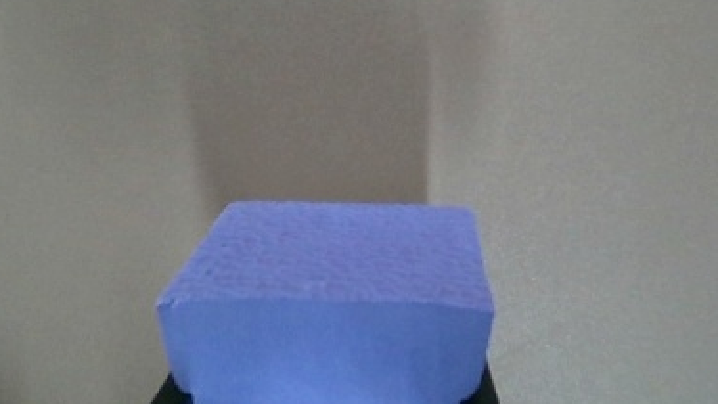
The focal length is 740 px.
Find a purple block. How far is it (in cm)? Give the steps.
Pixel: (324, 326)
Opposite edges: (192, 393), (470, 393)
Size in pixels = 470 - 192 = 278 px
True size ~ 5.1 cm
Depth = focal length * true size / size in pixels = 740 * 5.1 / 278 = 13.6 cm
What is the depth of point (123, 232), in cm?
23.5
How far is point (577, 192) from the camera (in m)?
0.230
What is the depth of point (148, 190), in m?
0.233
